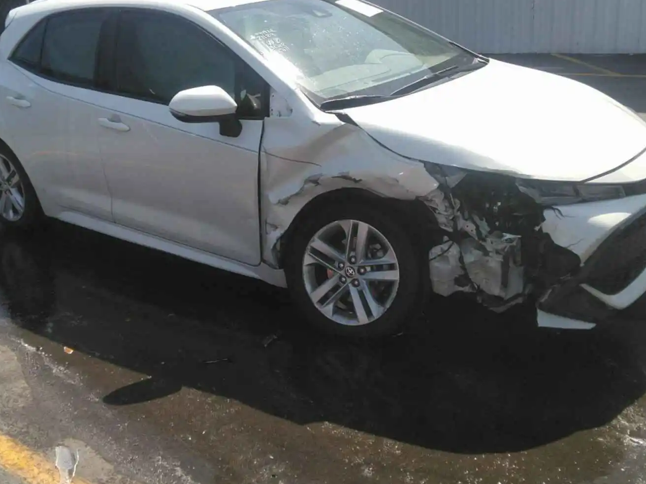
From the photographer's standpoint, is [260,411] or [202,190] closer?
[260,411]

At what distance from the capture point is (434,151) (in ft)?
10.7

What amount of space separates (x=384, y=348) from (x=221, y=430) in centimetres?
91

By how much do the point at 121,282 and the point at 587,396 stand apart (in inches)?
110

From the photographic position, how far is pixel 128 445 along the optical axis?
10.4ft

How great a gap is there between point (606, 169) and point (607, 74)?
26.3ft

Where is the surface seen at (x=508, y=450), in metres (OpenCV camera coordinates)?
(0.73, 0.82, 3.00)

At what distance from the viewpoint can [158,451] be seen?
3122mm

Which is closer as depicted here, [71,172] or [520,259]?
[520,259]

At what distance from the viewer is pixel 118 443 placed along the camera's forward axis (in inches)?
125

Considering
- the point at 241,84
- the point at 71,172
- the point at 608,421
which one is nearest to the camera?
the point at 608,421

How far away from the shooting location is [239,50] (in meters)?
3.79

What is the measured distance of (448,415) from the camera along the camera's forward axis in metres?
3.22

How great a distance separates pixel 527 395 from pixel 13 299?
3.03 m

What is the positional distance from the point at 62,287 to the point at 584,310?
3.07 metres

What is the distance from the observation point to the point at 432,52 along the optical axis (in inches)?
177

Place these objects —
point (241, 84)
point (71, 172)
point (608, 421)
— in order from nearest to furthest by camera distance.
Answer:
point (608, 421)
point (241, 84)
point (71, 172)

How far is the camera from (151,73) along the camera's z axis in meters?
4.19

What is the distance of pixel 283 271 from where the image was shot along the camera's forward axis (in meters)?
3.86

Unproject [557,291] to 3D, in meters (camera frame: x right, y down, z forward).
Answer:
(0.99, 0.21, 3.18)

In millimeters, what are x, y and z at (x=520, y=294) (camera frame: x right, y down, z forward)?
(849, 227, 3251)

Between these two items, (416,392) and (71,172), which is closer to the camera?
(416,392)

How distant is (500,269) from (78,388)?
2.03 meters
